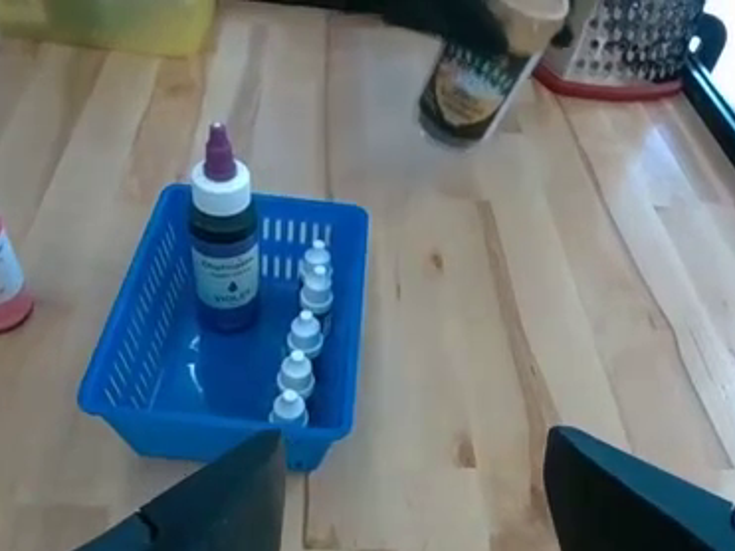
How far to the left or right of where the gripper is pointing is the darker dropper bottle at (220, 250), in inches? 3.3 to the left
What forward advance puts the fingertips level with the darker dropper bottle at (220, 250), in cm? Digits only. 21.9
